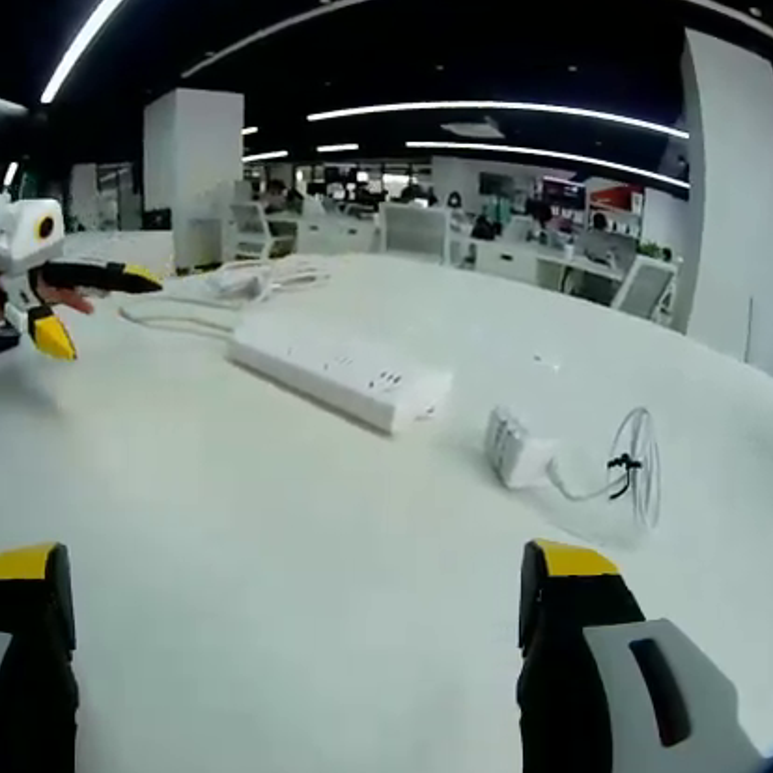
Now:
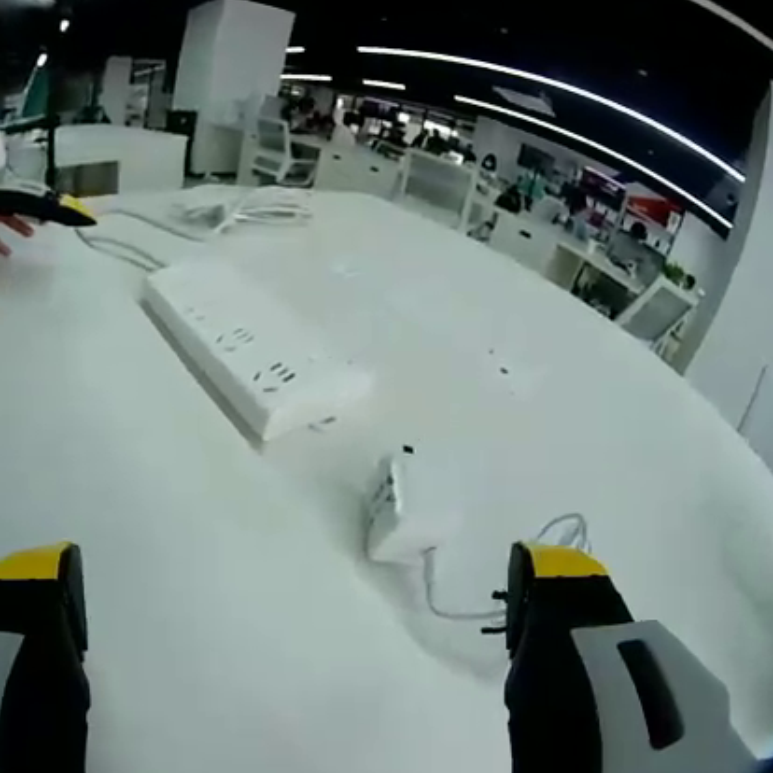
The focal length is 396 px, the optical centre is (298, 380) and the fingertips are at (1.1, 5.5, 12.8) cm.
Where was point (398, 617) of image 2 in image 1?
[543, 518]
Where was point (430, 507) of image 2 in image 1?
[541, 430]
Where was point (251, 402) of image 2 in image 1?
[372, 404]
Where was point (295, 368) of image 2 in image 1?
[399, 373]
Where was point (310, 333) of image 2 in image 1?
[392, 351]
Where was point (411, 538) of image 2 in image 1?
[536, 454]
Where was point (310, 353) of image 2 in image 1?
[403, 363]
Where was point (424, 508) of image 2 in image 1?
[537, 429]
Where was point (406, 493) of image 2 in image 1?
[519, 425]
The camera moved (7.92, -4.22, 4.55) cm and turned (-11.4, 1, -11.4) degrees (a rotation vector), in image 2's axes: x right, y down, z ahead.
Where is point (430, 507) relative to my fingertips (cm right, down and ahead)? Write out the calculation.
In image 1: (541, 430)
Lens distortion: too large to triangulate
Depth by eye ≈ 17.2 cm
Right of the camera ≈ 6.2 cm
Down from the camera ≈ 6.0 cm
Offset = (right, down, depth) − fingertips = (6.2, 6.0, 17.2) − (1.1, 5.5, 12.8) = (5.1, 0.5, 4.4) cm
Would closing now pinch that exact spot? no
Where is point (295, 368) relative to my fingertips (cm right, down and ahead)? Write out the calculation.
In image 1: (399, 373)
Lens distortion: small
Without the rotation = (399, 373) rotated by (11.4, -1, 11.4) degrees = (401, 314)
Parallax in x = 401 − 295 = 106 px
Pixels from centre = 401 − 298 = 103 px
Depth = (focal length × move right − pixels from centre × move ahead) / parallax = (396 × 7.92 − 103 × 4.55) / 106 = (3136.32 − 468.65) / 106 = 2667.67 / 106 = 25.2 cm
Right of the camera = (x − centre x) × depth / focal length = (295 − 298) × 25.2 / 396 = -0.2 cm
Down from the camera = (y − centre y) × depth / focal length = (368 − 380) × 25.2 / 396 = -0.8 cm
Offset = (right, down, depth) − fingertips = (-0.2, -0.8, 25.2) − (1.1, 5.5, 12.8) = (-1.3, -6.3, 12.4) cm
Would closing now pinch that exact spot? no
